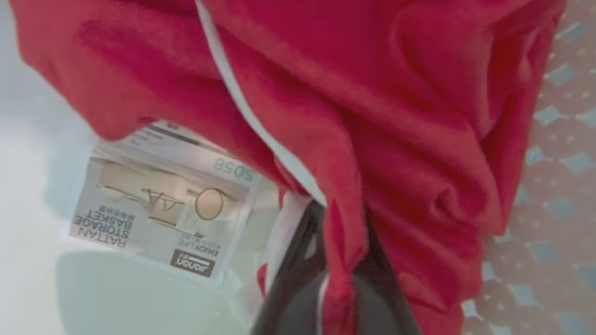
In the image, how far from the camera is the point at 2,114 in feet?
0.45

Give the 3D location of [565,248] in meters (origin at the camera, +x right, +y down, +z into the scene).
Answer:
(0.074, 0.022, 0.099)

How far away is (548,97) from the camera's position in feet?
0.40

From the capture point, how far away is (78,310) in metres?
0.15

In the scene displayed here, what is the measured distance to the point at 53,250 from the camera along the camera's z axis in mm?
146

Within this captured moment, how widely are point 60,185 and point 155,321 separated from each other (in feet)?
0.21

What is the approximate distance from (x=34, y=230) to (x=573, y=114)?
0.19 m

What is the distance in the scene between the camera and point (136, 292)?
0.504ft

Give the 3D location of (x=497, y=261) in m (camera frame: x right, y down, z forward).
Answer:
(0.064, 0.030, 0.117)

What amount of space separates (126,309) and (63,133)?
72mm

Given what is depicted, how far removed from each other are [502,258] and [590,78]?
0.06 metres

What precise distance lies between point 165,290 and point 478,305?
0.382 ft

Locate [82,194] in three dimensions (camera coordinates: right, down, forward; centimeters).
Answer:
(-7.7, 1.0, 14.2)

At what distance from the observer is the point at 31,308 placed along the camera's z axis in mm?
150

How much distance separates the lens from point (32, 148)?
0.456 feet

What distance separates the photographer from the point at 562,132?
0.11 m

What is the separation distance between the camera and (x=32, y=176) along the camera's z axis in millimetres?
140
